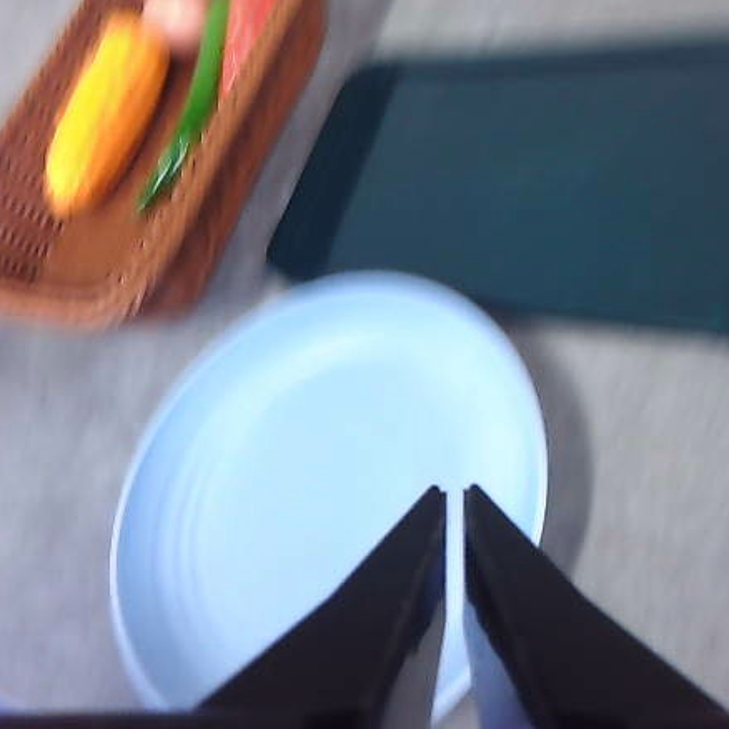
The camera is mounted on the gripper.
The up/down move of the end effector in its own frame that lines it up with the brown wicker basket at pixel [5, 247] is 51 millimeters down.
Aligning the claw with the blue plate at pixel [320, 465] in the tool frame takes 59 millimeters to the left and 107 millimeters down.
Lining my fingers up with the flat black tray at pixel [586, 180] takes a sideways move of 62 millimeters to the right.
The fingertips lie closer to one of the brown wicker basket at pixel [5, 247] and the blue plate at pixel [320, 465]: the blue plate.
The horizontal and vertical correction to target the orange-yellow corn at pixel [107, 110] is 215 millimeters to the left and 28 millimeters up.
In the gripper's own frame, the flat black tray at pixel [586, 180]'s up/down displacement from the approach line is 10 millimeters up.
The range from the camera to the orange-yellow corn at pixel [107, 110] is 471 millimeters.
